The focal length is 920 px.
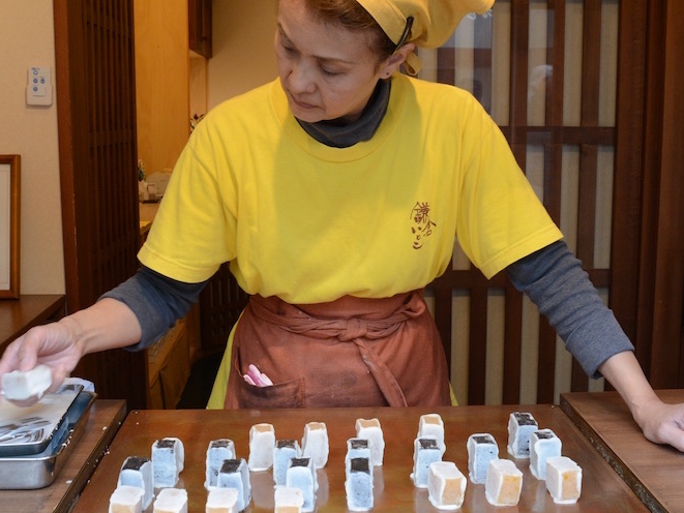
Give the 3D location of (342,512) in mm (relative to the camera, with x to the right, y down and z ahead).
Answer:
(0, 298, 1070)

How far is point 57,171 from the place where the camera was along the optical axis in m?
2.68

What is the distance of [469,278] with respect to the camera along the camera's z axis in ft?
9.25

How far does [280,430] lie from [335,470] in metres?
0.18

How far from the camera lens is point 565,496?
1.10 metres

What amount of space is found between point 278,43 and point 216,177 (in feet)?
0.93

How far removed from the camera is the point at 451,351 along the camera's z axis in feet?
9.41

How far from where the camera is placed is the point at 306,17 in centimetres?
133

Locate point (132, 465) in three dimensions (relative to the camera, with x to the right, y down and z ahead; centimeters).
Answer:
(-25, 25, 111)

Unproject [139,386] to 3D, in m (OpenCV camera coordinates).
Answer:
(-0.82, 0.53, 3.74)

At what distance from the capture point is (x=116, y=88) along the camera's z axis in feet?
11.5

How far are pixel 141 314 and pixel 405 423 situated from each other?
0.47 m

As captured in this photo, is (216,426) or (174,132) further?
(174,132)

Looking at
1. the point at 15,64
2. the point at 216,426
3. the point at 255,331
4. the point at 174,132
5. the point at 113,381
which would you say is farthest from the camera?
the point at 174,132

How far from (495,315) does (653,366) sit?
490mm

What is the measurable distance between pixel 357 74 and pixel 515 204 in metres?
0.40

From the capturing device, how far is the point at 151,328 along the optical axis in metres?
1.52

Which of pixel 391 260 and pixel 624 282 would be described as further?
pixel 624 282

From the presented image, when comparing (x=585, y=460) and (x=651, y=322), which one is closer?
(x=585, y=460)

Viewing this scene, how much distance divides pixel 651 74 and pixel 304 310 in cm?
152

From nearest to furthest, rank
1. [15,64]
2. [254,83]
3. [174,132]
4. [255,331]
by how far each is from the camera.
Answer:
[255,331]
[15,64]
[174,132]
[254,83]

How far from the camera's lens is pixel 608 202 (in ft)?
9.23

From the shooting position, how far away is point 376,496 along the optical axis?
1.12m
